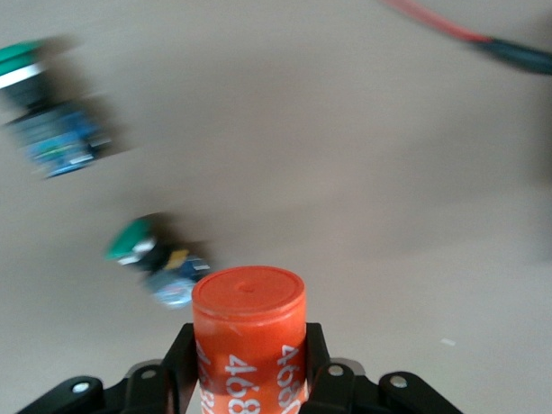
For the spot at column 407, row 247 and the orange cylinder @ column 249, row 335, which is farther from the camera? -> the spot at column 407, row 247
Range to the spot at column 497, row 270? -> 288 millimeters
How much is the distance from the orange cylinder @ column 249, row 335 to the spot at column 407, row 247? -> 199 millimeters
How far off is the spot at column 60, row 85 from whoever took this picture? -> 233 millimeters
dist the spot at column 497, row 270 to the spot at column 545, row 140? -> 113 millimeters
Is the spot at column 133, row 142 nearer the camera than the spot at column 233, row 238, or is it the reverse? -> the spot at column 133, row 142
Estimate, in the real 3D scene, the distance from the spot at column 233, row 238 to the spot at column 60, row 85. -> 164 millimeters
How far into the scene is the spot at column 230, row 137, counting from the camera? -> 242 millimeters
